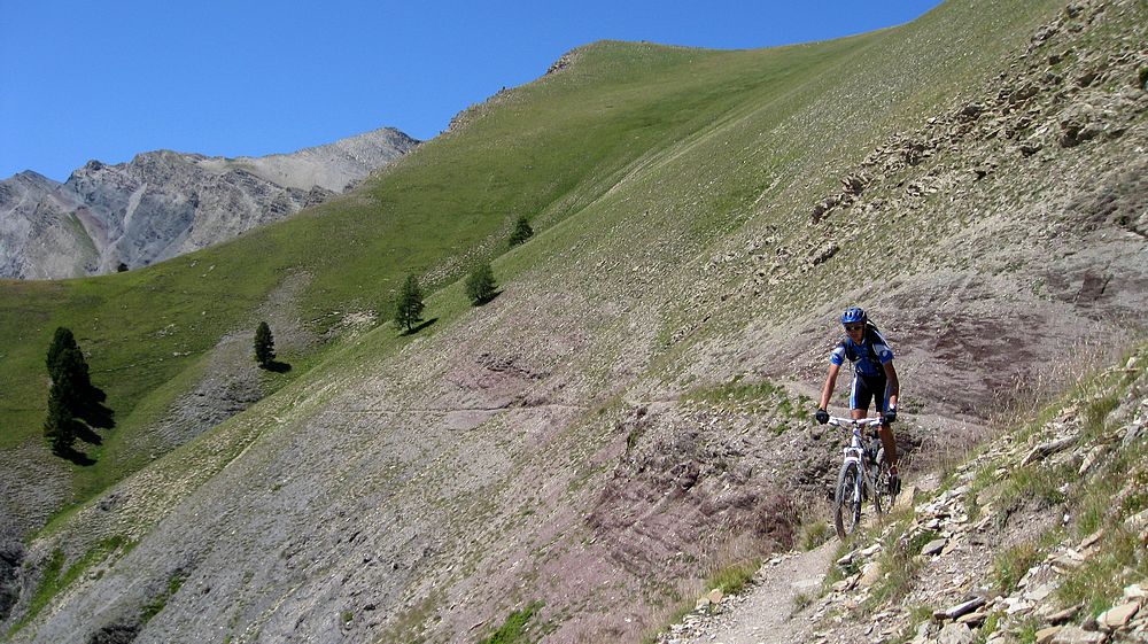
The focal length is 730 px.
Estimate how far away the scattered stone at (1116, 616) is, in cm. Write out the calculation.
Edge pixels: (1096, 622), (1141, 604)
Real span ≈ 32.5 cm
Span in the image = √((1141 - 1096)² + (622 - 604)²) = 48 px
Depth = focal length · real span / span in the image = 730 · 32.5 / 48 = 494.3 cm
